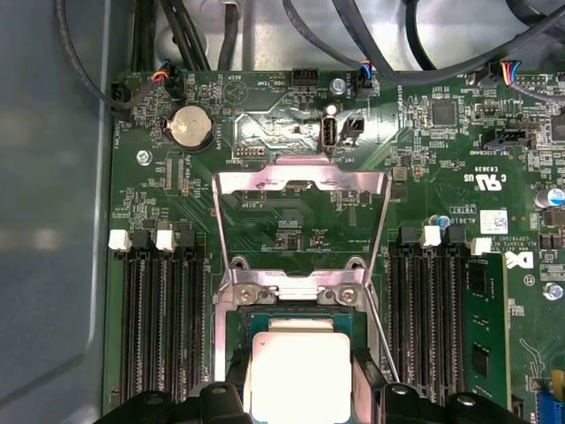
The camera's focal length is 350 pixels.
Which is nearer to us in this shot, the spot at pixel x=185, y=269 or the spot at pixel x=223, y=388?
The spot at pixel x=223, y=388.
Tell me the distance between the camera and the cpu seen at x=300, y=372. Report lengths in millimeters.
149 millimeters.
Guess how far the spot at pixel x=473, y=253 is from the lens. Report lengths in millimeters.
148 millimeters.
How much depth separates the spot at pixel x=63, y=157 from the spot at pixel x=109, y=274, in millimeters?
26 millimeters.
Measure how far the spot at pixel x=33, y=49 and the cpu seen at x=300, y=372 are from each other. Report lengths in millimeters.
159 millimeters.
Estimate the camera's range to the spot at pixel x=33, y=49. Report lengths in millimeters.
120 millimeters.
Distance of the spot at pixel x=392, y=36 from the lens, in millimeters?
187 millimeters.
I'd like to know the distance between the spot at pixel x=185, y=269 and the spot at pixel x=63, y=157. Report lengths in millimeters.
69 millimeters.
